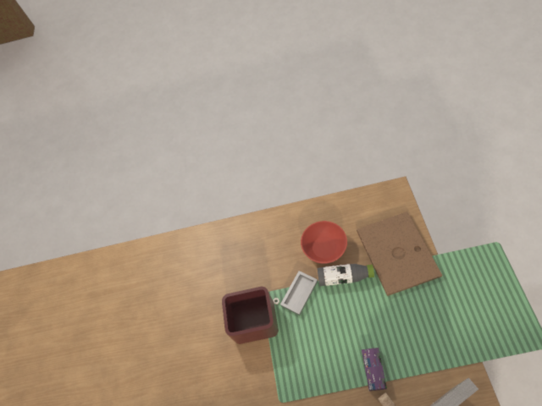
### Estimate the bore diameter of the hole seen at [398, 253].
3.2 cm

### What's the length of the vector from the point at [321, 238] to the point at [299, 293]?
15.5 cm

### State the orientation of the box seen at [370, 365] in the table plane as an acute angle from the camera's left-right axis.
85 degrees

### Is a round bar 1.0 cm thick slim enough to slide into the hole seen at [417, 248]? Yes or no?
Yes

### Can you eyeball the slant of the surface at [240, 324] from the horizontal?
0 degrees

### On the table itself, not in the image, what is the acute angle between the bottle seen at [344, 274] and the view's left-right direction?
4 degrees

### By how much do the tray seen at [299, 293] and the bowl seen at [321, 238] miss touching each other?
3.6 cm

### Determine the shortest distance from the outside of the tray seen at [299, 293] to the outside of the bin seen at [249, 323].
1.6 cm

